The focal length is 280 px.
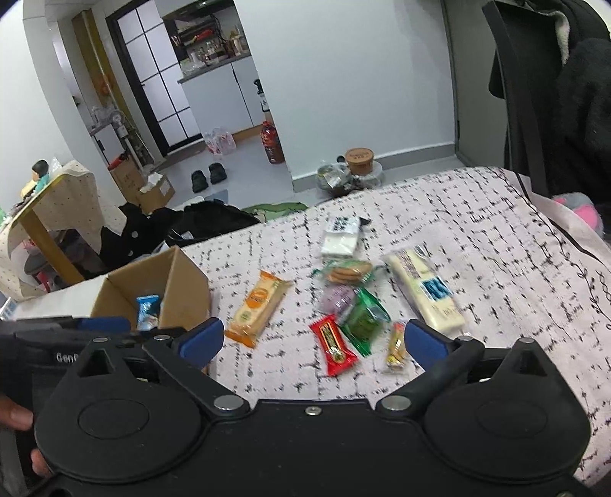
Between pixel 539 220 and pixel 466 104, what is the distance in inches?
44.88

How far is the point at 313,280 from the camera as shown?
38.3cm

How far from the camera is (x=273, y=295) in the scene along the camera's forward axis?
36.2 centimetres

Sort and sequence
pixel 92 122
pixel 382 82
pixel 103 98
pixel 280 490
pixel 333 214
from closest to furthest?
pixel 280 490 < pixel 333 214 < pixel 382 82 < pixel 92 122 < pixel 103 98

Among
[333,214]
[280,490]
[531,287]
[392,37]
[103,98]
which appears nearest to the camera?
[280,490]

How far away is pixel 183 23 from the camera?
1.916m

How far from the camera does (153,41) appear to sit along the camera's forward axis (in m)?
2.001

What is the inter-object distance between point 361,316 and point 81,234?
1347 millimetres

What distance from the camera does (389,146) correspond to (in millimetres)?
1387

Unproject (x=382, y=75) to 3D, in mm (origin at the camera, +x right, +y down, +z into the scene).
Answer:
(325, -833, 1129)

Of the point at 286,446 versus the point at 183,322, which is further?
the point at 183,322

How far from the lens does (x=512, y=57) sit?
10.20 inches

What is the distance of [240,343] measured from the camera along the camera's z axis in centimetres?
34.1

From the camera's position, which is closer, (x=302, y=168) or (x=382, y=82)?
(x=382, y=82)

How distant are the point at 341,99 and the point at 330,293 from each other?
3.878 ft

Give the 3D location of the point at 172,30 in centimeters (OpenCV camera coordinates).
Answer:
(-142.1, -223.9, 194.4)

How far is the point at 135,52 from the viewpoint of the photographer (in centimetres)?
202.5

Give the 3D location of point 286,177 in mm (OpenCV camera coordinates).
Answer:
(-158, -442, 1639)

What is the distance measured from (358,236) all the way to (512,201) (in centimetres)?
24.6

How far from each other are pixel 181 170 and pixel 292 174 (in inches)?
55.74

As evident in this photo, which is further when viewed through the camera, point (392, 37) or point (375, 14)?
point (392, 37)

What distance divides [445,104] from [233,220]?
1.205m

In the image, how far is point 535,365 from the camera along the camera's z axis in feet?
0.205
